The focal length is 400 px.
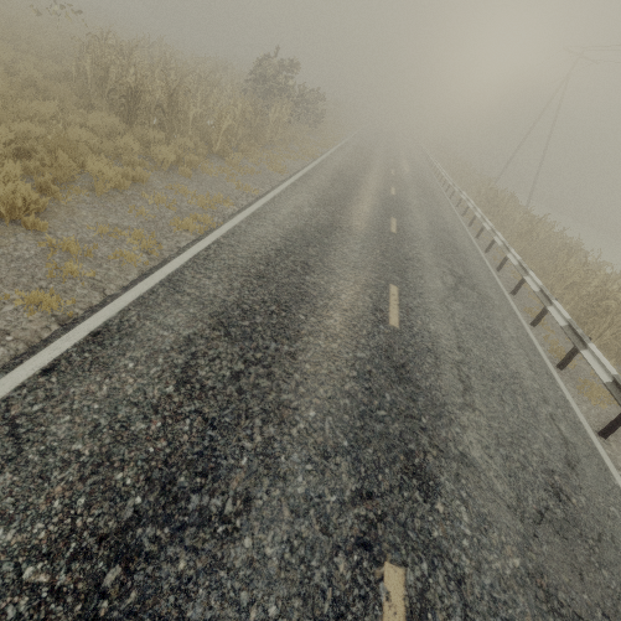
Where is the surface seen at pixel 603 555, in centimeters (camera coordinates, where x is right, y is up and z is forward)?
(315, -265, 452)

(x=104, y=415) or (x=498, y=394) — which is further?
(x=498, y=394)

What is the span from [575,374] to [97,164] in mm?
10728

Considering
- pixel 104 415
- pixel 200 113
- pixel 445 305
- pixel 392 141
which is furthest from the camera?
pixel 392 141

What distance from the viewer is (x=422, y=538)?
12.0 feet

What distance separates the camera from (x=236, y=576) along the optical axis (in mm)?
2790

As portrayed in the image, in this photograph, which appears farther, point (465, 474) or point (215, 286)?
point (215, 286)

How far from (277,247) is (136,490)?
5.59 m

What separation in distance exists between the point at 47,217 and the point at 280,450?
5.18 meters

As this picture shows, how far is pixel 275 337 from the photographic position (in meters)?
5.31

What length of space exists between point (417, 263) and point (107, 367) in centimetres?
828

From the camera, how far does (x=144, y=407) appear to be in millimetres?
3646

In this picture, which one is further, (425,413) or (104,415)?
(425,413)

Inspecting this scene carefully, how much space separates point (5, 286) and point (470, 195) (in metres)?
28.0

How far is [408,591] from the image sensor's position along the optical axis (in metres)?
3.21

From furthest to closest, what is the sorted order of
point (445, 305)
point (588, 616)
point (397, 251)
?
point (397, 251) → point (445, 305) → point (588, 616)

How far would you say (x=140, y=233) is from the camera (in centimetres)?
644

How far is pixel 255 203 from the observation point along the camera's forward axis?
9744mm

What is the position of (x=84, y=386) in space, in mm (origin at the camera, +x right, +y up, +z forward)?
(-2108, -701, 3603)

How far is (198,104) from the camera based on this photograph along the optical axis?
524 inches

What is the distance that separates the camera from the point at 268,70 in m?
20.3
